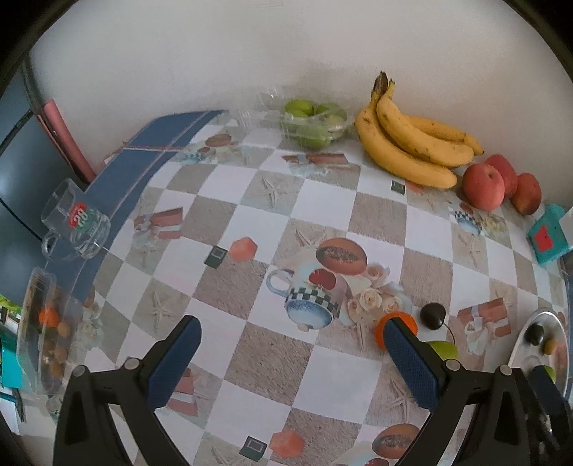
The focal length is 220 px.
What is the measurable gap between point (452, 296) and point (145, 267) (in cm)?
36.0

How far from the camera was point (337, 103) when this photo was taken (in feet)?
1.089

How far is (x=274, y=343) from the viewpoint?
7.36 inches

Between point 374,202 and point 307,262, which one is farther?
point 374,202

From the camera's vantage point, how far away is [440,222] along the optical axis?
0.754 ft

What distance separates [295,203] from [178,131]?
357 millimetres

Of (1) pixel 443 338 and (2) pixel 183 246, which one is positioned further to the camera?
(2) pixel 183 246

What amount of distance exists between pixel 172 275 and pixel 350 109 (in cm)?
33.7

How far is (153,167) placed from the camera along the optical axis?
331 mm

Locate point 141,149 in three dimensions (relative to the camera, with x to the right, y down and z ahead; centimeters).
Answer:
(-33.8, -23.4, 37.5)

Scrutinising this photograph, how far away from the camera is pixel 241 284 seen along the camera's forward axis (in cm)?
21.5

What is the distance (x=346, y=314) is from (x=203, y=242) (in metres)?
0.174

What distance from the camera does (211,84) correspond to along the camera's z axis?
14.10 inches

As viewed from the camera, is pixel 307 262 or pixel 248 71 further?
pixel 248 71

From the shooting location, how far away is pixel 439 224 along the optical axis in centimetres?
22.8

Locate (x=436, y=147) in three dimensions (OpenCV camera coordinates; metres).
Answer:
(0.191, -0.137, 0.218)

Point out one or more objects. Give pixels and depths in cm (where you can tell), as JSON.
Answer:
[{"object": "green fruit", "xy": [444, 350], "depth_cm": 14.0}, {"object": "glass mug", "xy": [75, 222]}, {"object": "clear box", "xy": [47, 333]}]

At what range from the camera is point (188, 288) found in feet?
0.710
